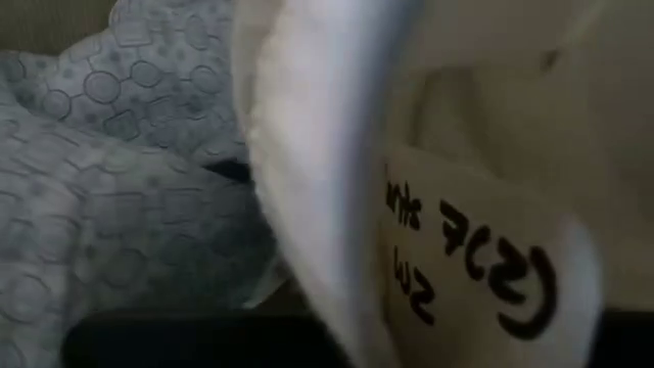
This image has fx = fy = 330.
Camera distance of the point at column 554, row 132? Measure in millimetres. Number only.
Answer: 174
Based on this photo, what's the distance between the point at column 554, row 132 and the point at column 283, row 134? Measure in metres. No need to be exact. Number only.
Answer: 0.17
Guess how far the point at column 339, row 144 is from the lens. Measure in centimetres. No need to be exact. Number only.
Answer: 6
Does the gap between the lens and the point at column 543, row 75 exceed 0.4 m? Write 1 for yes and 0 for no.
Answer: 0
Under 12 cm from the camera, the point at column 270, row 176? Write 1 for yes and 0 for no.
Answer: 1
